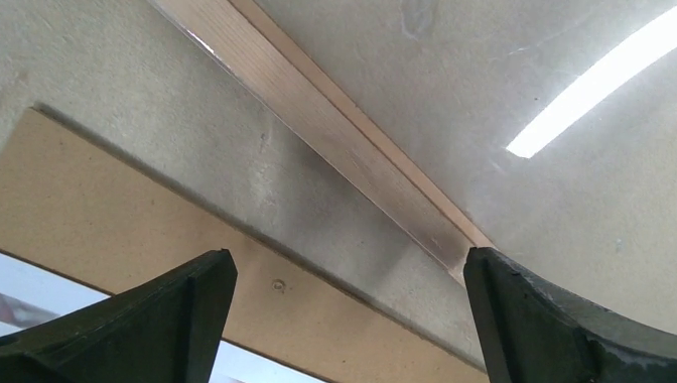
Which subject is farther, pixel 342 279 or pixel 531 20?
pixel 342 279

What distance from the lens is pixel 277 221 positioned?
0.17 metres

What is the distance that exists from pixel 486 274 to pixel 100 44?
0.482ft

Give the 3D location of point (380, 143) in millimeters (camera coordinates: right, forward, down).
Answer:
(16, 162, -18)

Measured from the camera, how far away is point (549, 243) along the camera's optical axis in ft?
0.59

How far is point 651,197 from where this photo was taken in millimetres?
174

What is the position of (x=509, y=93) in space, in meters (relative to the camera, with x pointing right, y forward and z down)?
(0.065, 0.158, -0.037)

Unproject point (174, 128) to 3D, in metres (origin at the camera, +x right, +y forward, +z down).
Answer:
(-0.058, 0.159, -0.023)

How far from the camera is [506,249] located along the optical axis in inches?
7.06

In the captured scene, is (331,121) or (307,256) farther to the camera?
(307,256)

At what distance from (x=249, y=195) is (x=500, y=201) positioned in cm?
10.0

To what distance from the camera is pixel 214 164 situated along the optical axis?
164mm

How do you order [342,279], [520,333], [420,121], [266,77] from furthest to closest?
1. [342,279]
2. [420,121]
3. [266,77]
4. [520,333]

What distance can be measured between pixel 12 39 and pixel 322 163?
0.11m

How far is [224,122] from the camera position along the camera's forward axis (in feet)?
0.52

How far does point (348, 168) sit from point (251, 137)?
0.04m

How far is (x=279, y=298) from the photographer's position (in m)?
0.18

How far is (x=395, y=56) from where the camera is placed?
153 mm

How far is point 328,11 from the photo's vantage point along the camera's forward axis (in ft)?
0.48

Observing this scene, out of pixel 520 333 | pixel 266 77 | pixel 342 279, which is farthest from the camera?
pixel 342 279

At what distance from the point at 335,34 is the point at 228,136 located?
0.05 meters

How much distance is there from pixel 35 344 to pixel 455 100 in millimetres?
139

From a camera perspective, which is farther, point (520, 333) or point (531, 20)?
point (531, 20)
